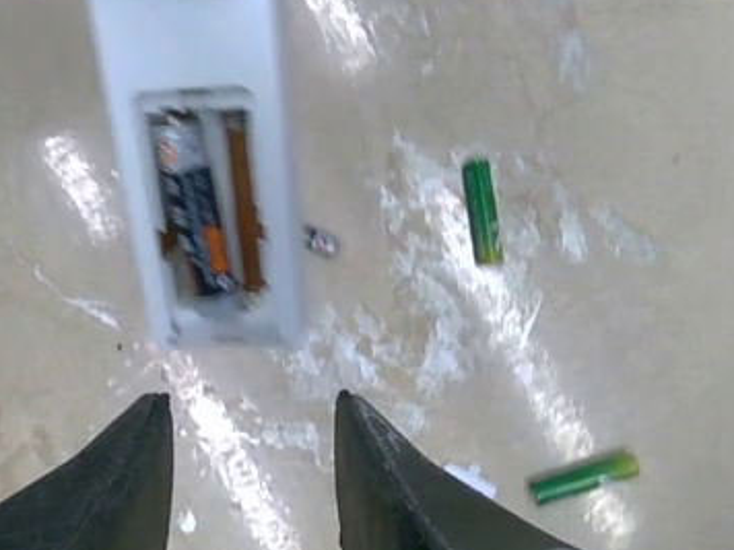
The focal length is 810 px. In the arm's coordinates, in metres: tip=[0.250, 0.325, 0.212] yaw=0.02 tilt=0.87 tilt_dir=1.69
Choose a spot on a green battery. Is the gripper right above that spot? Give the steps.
Green battery: pixel (611, 466)
Spot straight below the gripper: (310, 351)
Offset right in the image ≈ 0.123 m
Offset up in the image ≈ -0.046 m
Image right, in the arm's axes = (cos(yaw), sin(yaw)) = (cos(0.02), sin(0.02)) = (1.000, 0.020)
Image up, in the arm's axes = (-sin(yaw), cos(yaw)) = (-0.020, 1.000)
Move = offset right * image right + offset up * image up = 0.123 * (1.000, 0.020) + (-0.046) * (-0.020, 1.000) = (0.124, -0.044) m
Goal = tip + move = (0.250, 0.325) + (0.124, -0.044) = (0.374, 0.281) m
Distance to move = sqrt(0.124^2 + (-0.044)^2) = 0.132 m
Lined up (within 0.02 m)? 0.132 >= 0.02, so no
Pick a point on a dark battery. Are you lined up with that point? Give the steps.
Dark battery: pixel (190, 198)
Spot straight below the gripper: (310, 351)
Offset right in the image ≈ -0.015 m
Offset up in the image ≈ 0.042 m
Image right, in the arm's axes = (cos(yaw), sin(yaw)) = (cos(0.02), sin(0.02)) = (1.000, 0.020)
Image up, in the arm's axes = (-sin(yaw), cos(yaw)) = (-0.020, 1.000)
Move = offset right * image right + offset up * image up = -0.015 * (1.000, 0.020) + 0.042 * (-0.020, 1.000) = (-0.016, 0.042) m
Goal = tip + move = (0.250, 0.325) + (-0.016, 0.042) = (0.234, 0.367) m
Distance to move = sqrt((-0.016)^2 + 0.042^2) = 0.045 m
Lined up (within 0.02 m)? 0.045 >= 0.02, so no
